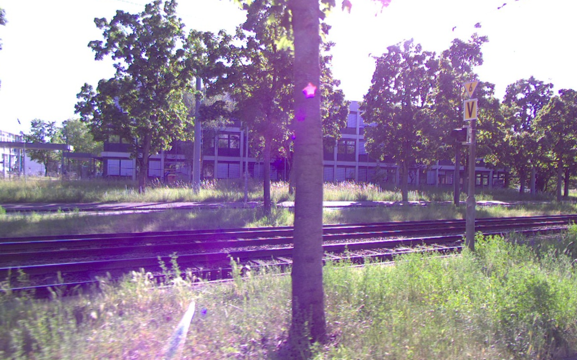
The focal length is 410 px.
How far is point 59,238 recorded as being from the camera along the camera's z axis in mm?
9860

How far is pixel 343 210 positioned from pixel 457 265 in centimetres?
1078

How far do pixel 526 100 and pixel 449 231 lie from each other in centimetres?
4329

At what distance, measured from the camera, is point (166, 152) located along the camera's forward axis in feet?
180

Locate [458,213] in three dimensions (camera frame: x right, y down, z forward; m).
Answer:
(8.10, 1.53, 20.34)

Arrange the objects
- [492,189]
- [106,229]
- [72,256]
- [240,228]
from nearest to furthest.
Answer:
1. [72,256]
2. [106,229]
3. [240,228]
4. [492,189]

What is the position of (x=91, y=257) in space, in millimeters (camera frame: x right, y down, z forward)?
(-3928, 1481, 8051)

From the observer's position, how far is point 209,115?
15663 millimetres

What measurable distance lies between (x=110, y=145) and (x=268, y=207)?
42.8m

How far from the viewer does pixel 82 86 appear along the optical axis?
84.4ft

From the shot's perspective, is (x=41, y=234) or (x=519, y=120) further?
(x=519, y=120)

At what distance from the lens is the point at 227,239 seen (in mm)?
10770

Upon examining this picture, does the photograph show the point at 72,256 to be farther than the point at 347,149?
No

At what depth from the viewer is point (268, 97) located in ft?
54.0

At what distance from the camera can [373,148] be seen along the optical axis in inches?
1637

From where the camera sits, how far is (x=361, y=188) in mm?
40287

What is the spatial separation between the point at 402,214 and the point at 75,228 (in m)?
13.1

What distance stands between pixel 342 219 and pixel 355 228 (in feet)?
4.36

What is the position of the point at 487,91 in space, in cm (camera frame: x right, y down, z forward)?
(1008, -433, 2171)

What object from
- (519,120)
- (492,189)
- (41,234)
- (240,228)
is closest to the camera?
(41,234)

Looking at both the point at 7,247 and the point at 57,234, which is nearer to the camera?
the point at 7,247

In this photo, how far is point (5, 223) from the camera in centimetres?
1093

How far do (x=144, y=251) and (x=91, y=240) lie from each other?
219 centimetres
